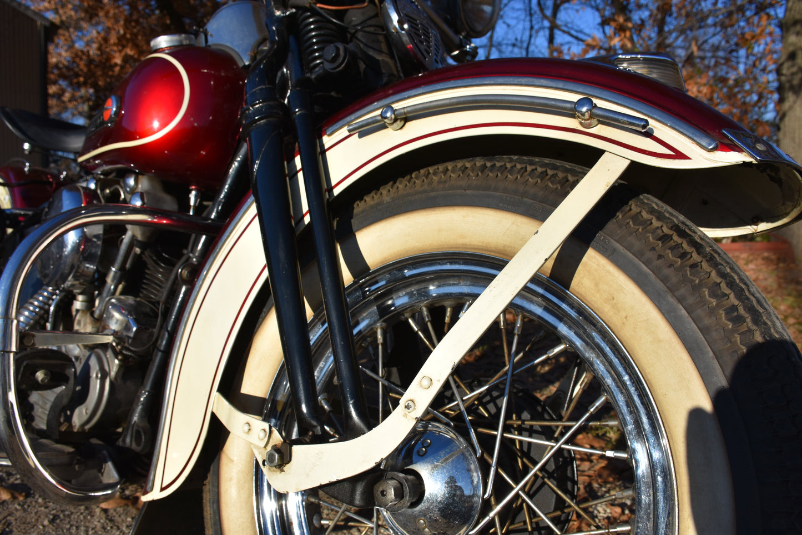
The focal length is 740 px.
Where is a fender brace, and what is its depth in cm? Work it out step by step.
Position in the image: (434, 368)
Edge pixels: (274, 486), (627, 162)
Size in pixels = √((627 − 274)² + (486 − 162)²) = 479 px
Physical size ≈ 38.9 cm
Depth = focal length × physical size / size in pixels = 740 × 38.9 / 479 = 60.1 cm
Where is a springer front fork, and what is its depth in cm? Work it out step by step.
Position in the image: (293, 318)
Edge pixels: (297, 45), (348, 501)
Size in pixels = √((348 − 297)² + (501 − 45)²) = 459 px
Physical size ≈ 40.5 cm
Depth = focal length × physical size / size in pixels = 740 × 40.5 / 459 = 65.3 cm
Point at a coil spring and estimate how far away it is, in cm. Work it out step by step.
Position in the image: (316, 39)
Edge pixels: (314, 72), (316, 13)
Size in pixels = √((316 − 314)² + (72 − 13)²) = 59 px
Physical size ≈ 6.7 cm
Depth = focal length × physical size / size in pixels = 740 × 6.7 / 59 = 84.0 cm
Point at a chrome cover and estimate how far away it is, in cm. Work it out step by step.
Position in the image: (72, 244)
Edge pixels: (66, 288), (76, 185)
Size in pixels = √((76 − 66)² + (288 − 185)²) = 103 px
Physical size ≈ 13.9 cm
Depth = focal length × physical size / size in pixels = 740 × 13.9 / 103 = 99.9 cm
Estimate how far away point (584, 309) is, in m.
0.606
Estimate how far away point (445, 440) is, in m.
0.665
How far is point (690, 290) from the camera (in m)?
0.566
